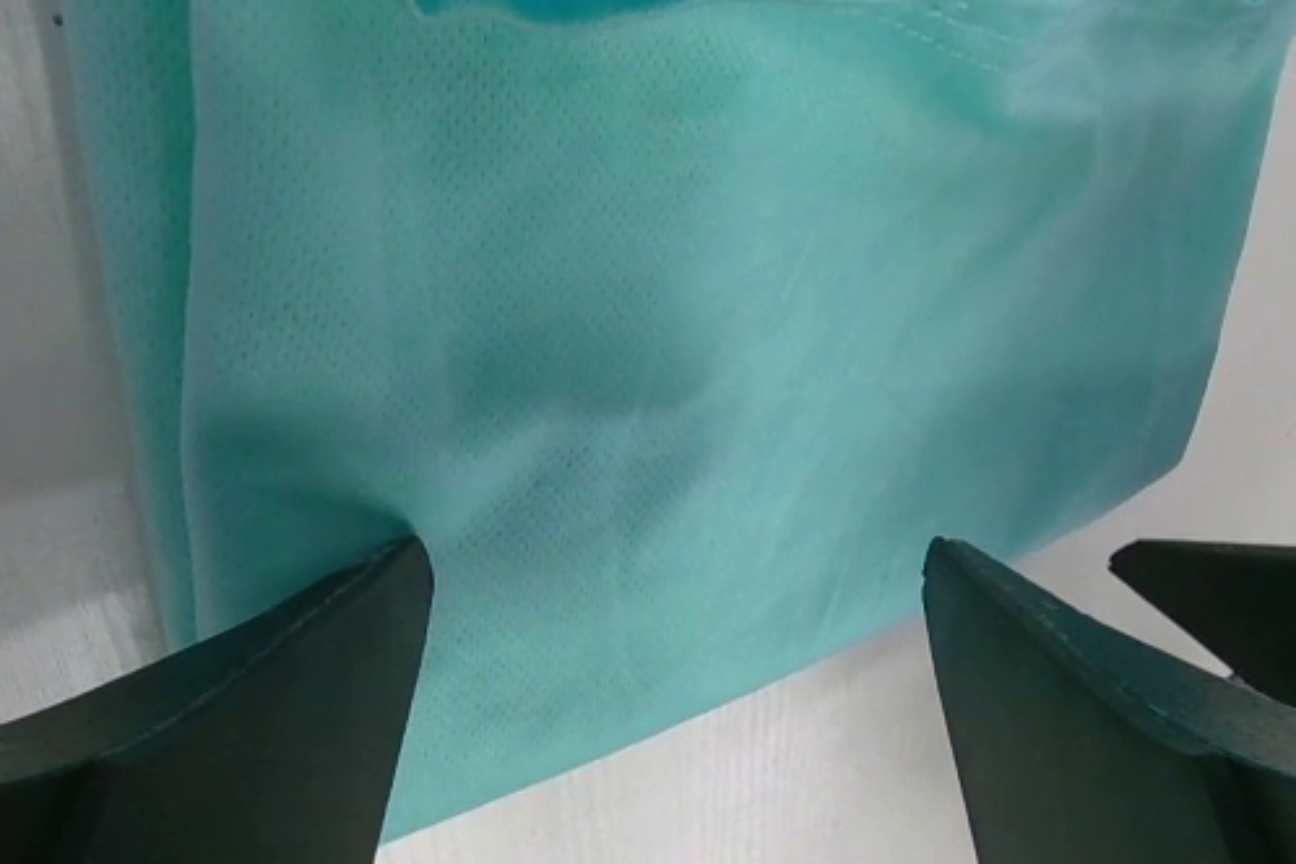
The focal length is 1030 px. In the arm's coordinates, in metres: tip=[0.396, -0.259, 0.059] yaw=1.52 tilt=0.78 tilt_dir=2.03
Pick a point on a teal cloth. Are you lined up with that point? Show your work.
Teal cloth: at (685, 206)
Spot straight below the gripper: (563, 530)
Gap right in the image ≈ 0.024 m
Gap up in the image ≈ 0.047 m
Image right, in the arm's axes = (cos(yaw), sin(yaw)) = (cos(1.52), sin(1.52)) = (0.051, 0.999)
Image up, in the arm's axes = (-sin(yaw), cos(yaw)) = (-0.999, 0.051)
Move = gap right × image right + gap up × image up = 0.024 × (0.051, 0.999) + 0.047 × (-0.999, 0.051) = (-0.046, 0.026) m
Goal = tip + move = (0.396, -0.259) + (-0.046, 0.026) = (0.350, -0.233) m
Distance to move = √((-0.046)² + 0.026²) = 0.053 m
Lined up (within 0.02 m)? 0.053 ≥ 0.02, so no
